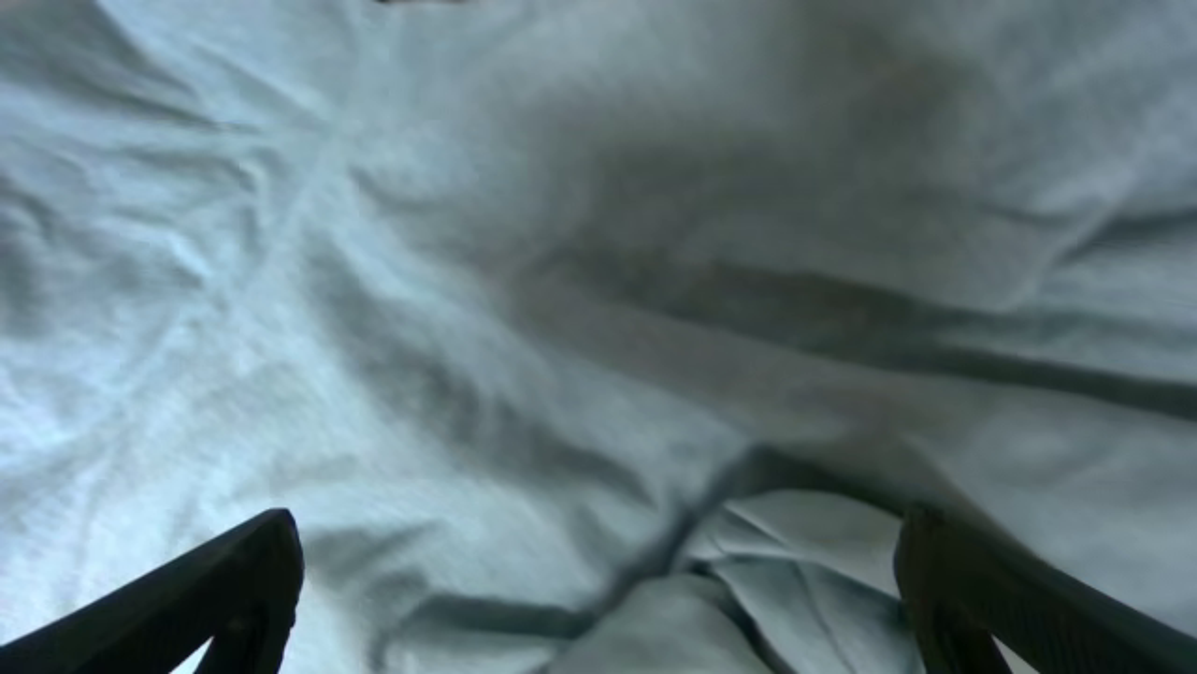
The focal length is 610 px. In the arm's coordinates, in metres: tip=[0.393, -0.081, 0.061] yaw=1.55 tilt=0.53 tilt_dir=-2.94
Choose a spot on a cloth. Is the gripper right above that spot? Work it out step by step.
Cloth: at (468, 261)
Spot straight below the gripper: (627, 486)
Error right in the image ≈ -0.045 m
Error up in the image ≈ 0.062 m
Image right, in the arm's axes = (cos(yaw), sin(yaw)) = (cos(1.55), sin(1.55)) = (0.021, 1.000)
Image up, in the arm's axes = (-sin(yaw), cos(yaw)) = (-1.000, 0.021)
Move = error right × image right + error up × image up = -0.045 × (0.021, 1.000) + 0.062 × (-1.000, 0.021) = (-0.063, -0.044) m
New position = tip + move = (0.393, -0.081) + (-0.063, -0.044) = (0.330, -0.125) m
Distance to move = √((-0.063)² + (-0.044)²) = 0.077 m
Lined up (within 0.02 m)? 0.077 ≥ 0.02, so no
